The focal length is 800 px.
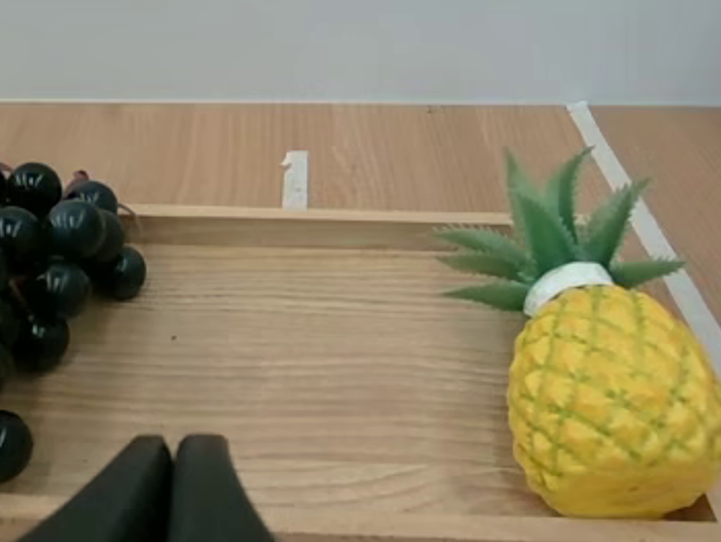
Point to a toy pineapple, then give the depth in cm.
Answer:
(616, 396), 21.3 cm

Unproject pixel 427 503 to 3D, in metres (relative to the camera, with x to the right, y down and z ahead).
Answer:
(0.020, 0.071, 0.248)

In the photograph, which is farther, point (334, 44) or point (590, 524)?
point (334, 44)

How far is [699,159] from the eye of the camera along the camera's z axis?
439 millimetres

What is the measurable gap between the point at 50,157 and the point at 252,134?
0.111 metres

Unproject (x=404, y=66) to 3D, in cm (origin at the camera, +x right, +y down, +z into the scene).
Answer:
(2.5, -11.9, 46.7)

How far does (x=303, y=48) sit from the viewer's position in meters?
0.456

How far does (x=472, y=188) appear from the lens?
16.06 inches

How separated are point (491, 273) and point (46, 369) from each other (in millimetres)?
166

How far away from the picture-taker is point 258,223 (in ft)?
1.109

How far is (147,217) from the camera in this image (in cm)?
33.5

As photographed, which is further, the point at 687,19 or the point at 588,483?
the point at 687,19

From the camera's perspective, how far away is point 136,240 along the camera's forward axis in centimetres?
34.0

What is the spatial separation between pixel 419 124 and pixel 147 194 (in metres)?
0.162

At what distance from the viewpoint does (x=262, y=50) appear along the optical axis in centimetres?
45.5

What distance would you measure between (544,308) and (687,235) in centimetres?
16.2

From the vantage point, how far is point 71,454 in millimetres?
251

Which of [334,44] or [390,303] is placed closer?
[390,303]
